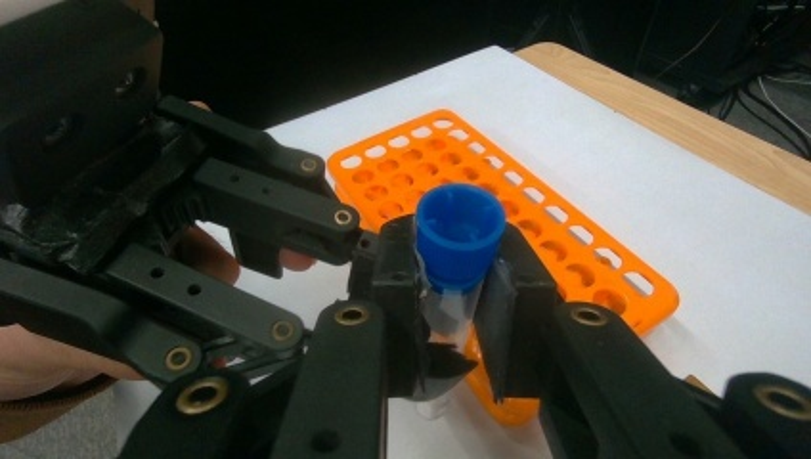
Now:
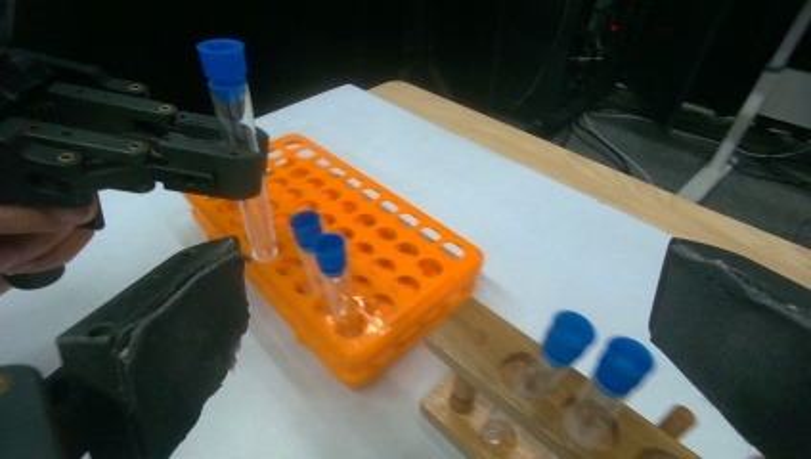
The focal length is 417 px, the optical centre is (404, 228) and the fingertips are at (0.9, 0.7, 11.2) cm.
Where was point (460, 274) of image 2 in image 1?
[648, 318]
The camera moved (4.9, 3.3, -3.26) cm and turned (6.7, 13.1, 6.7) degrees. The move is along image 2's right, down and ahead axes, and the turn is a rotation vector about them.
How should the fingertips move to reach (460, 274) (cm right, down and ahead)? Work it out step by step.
In image 1: (648, 318)
Lens distortion: small
Without the rotation = (648, 318) rotated by (-6.7, -13.1, -6.7) degrees = (549, 337)
Shift in x = 549 - 460 = 89 px
Pixels from centre = 549 - 404 = 145 px
Depth = (focal length * move right - pixels from centre * move ahead) / shift = (417 * 4.9 - 145 * (-3.26)) / 89 = (2043.3 - (-472.7)) / 89 = 2516 / 89 = 28.3 cm
Right of the camera = (x - centre x) * depth / focal length = (460 - 404) * 28.3 / 417 = 3.8 cm
Down from the camera = (y - centre y) * depth / focal length = (274 - 228) * 28.3 / 417 = 3.1 cm
From the fingertips = (right, down, depth) - fingertips = (3.8, 3.1, 28.3) - (0.9, 0.7, 11.2) = (2.9, 2.4, 17.1) cm
Would closing now pinch that exact spot? no
